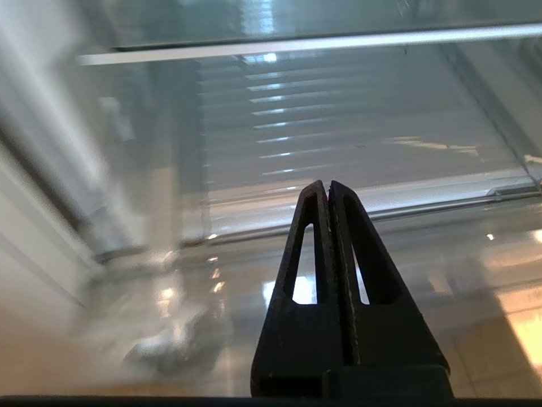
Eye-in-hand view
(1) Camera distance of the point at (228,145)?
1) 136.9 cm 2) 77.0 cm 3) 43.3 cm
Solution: 3)
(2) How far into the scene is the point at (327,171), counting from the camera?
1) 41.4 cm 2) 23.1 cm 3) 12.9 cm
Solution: 1)
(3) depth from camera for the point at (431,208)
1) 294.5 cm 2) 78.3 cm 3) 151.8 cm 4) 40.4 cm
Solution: 4)
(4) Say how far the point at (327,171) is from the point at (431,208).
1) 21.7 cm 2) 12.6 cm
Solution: 2)
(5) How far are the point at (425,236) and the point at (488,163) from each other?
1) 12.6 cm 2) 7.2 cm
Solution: 1)
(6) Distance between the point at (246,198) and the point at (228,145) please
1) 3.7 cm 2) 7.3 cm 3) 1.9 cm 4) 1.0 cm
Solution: 2)
